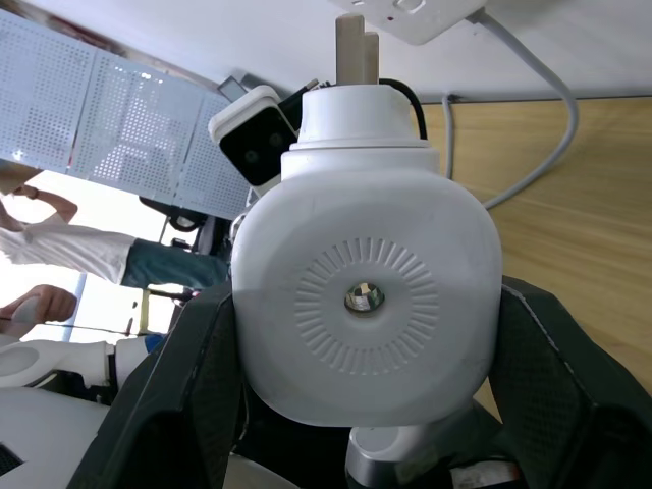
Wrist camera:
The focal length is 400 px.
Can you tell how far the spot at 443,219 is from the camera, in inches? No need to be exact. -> 3 inches
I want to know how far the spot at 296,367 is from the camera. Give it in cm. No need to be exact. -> 9 centimeters
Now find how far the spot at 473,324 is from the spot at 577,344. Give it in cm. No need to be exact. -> 2 centimeters
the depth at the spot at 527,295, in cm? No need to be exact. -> 8 centimeters
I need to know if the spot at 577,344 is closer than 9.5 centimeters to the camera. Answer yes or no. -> Yes
